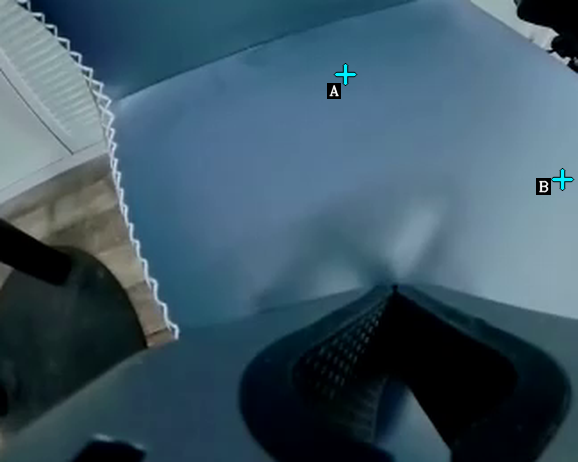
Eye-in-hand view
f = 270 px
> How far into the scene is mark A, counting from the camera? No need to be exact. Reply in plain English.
Close to 15 cm.
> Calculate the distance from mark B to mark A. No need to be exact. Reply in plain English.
About 16 cm.
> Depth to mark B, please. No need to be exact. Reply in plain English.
Roughly 11 cm.
